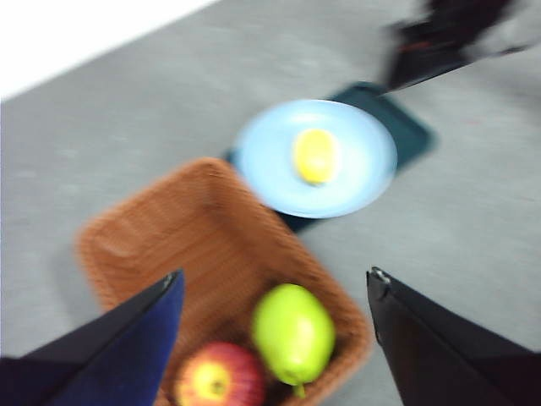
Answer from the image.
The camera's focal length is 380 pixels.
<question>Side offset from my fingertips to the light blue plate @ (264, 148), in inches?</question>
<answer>Best guess: 0.7 in left.</answer>
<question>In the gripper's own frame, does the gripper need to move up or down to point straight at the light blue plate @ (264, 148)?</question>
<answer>You'd move down.</answer>
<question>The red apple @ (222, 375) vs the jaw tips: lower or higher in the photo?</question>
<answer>In the photo, the red apple @ (222, 375) appears lower than the jaw tips.</answer>
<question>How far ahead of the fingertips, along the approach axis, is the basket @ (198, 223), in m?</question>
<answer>It's 0.337 m.</answer>
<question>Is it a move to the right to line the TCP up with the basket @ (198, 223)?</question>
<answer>No</answer>
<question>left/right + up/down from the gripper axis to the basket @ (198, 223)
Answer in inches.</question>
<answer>The gripper should go 4.0 in left and 4.9 in down.</answer>
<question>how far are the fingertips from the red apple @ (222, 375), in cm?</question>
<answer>The red apple @ (222, 375) is 7.5 cm away.</answer>
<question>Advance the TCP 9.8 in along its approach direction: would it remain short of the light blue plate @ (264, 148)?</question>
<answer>Yes</answer>
